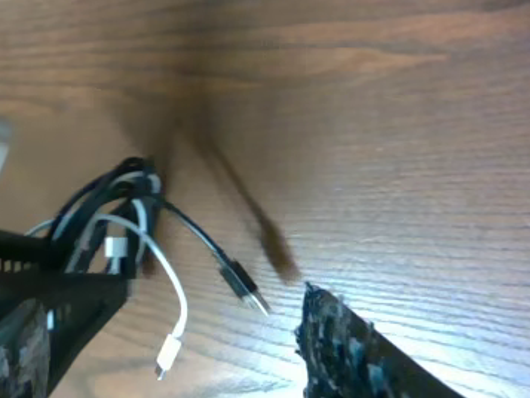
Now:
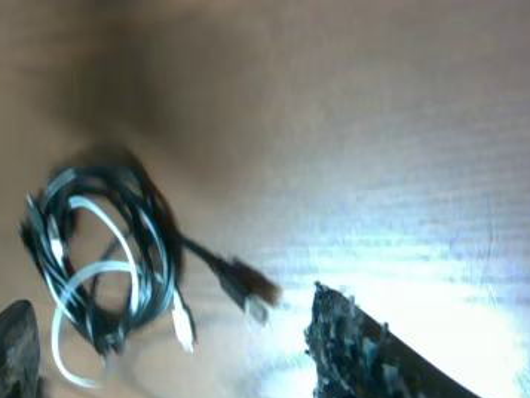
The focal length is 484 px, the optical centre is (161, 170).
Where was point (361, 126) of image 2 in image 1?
[505, 222]
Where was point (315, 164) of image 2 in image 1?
[444, 249]
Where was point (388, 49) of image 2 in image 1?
out of view
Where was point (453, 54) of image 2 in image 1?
out of view
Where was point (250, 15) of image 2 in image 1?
[399, 88]
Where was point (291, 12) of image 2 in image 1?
[447, 94]
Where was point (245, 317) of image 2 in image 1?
hidden
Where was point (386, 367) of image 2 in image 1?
on the gripper
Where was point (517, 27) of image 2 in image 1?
out of view
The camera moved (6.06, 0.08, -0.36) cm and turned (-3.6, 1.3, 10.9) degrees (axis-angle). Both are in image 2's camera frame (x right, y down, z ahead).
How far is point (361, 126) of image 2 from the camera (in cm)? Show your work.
In image 1: (505, 222)
Lens distortion: small
Without the rotation = (505, 222) rotated by (3.6, -1.3, -10.9) degrees = (489, 127)
Parallax in x = 489 − 361 = 128 px
Pixels from centre = 489 − 161 = 328 px
Depth = (focal length × move right − pixels from centre × move ahead) ÷ parallax = (484 × 6.06 − 328 × (-0.36)) ÷ 128 = (2933.04 − (-118.08)) ÷ 128 = 3051.12 ÷ 128 = 23.8 cm
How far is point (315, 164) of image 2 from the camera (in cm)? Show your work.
In image 1: (444, 249)
Lens distortion: small
Without the rotation = (444, 249) rotated by (3.6, -1.3, -10.9) degrees = (435, 165)
Parallax in x = 435 − 315 = 120 px
Pixels from centre = 435 − 161 = 274 px
Depth = (focal length × move right − pixels from centre × move ahead) ÷ parallax = (484 × 6.06 − 274 × (-0.36)) ÷ 120 = (2933.04 − (-98.64)) ÷ 120 = 3031.68 ÷ 120 = 25.3 cm
